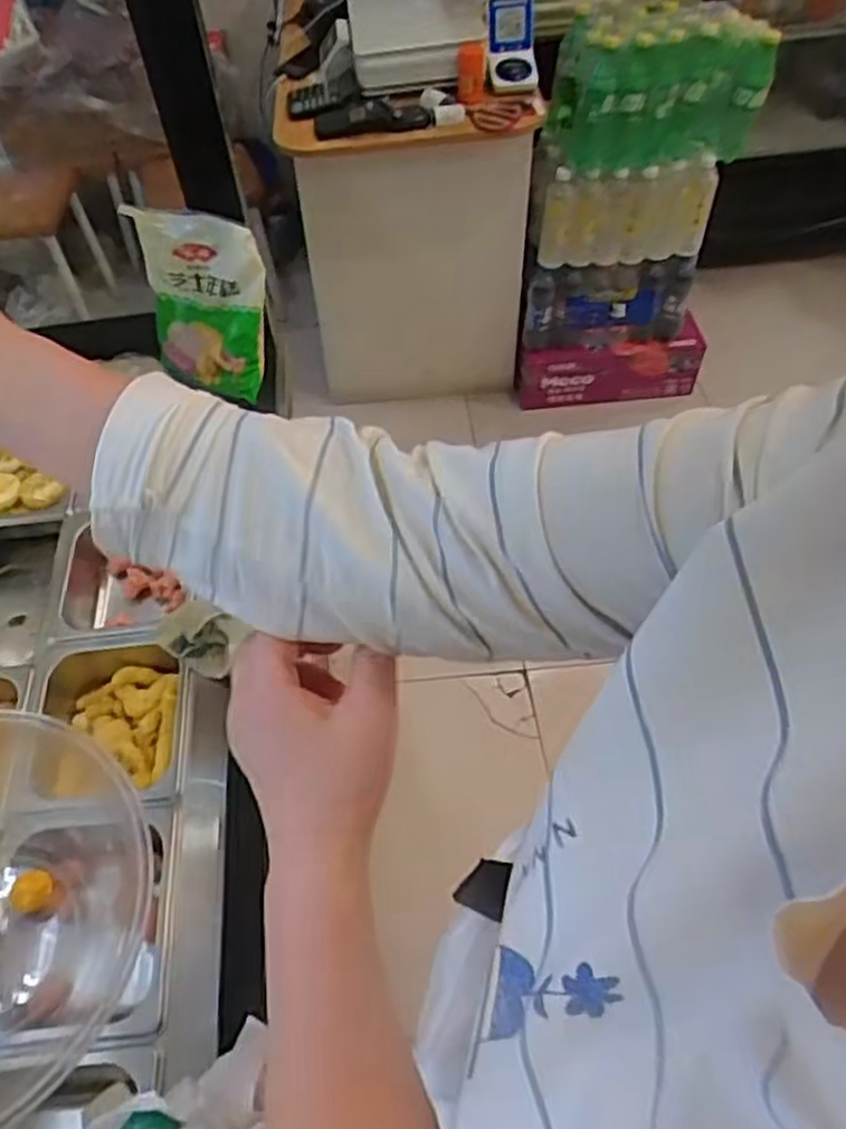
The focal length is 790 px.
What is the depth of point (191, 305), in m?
0.962
